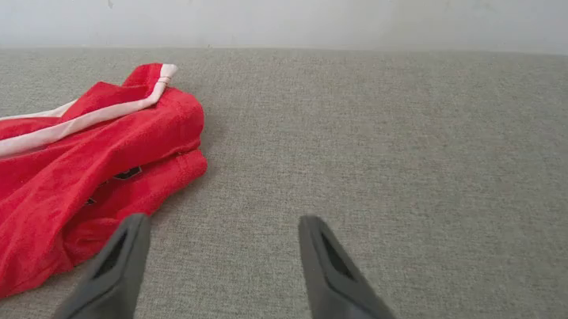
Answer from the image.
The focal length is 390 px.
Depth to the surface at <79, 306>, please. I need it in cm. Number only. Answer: 7.1
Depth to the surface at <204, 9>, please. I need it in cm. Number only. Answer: 47.0
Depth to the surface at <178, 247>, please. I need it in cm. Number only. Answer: 21.3
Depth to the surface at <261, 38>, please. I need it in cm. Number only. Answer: 49.5
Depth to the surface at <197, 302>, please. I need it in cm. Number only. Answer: 19.3
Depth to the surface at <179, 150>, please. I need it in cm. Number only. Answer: 24.5
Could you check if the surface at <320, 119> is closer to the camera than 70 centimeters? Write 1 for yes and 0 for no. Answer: 1
